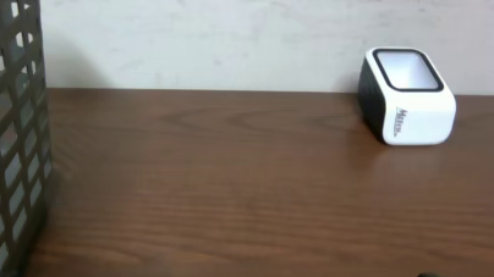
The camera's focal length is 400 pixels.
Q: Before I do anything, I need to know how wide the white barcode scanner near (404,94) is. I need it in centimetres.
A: 11 centimetres
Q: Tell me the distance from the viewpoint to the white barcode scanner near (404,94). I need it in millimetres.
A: 464 millimetres
